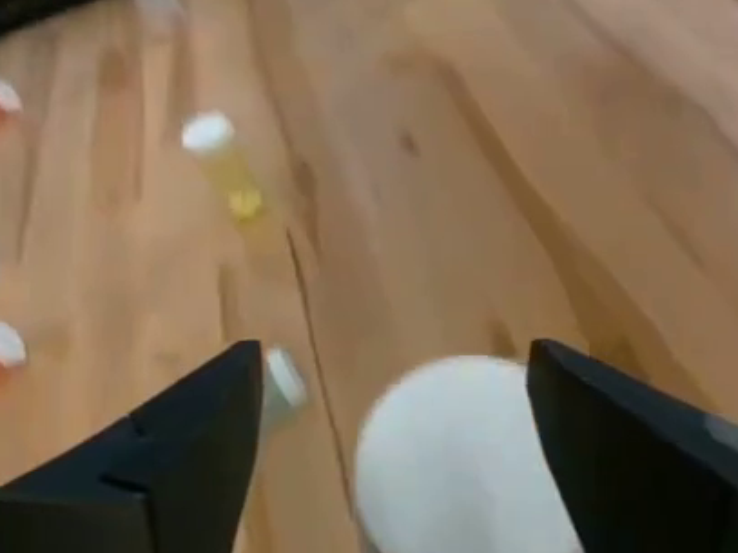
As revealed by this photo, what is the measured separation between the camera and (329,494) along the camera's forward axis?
0.237m

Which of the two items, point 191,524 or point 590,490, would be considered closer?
point 191,524

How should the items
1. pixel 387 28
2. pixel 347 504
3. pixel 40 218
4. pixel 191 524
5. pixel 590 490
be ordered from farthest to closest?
pixel 387 28 > pixel 40 218 > pixel 347 504 > pixel 590 490 > pixel 191 524

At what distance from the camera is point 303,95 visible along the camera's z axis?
40.4 centimetres

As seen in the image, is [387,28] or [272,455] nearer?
[272,455]

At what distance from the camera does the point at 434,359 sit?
262 mm

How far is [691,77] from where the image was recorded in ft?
1.072

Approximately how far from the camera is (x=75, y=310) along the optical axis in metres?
0.331

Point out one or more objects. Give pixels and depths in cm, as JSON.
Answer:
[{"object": "cap", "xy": [466, 481], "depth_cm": 22.5}]

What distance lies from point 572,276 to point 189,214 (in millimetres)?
223

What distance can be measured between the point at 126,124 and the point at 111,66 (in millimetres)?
96

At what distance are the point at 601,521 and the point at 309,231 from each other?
25.5 centimetres

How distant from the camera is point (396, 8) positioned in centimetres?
44.2

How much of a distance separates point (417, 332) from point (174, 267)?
5.89 inches

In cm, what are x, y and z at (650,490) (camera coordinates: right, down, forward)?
(3.6, 2.7, 7.6)

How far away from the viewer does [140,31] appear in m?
0.519

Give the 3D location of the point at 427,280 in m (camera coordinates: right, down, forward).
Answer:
(0.028, 0.002, 0.289)

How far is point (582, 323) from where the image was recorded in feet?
0.840
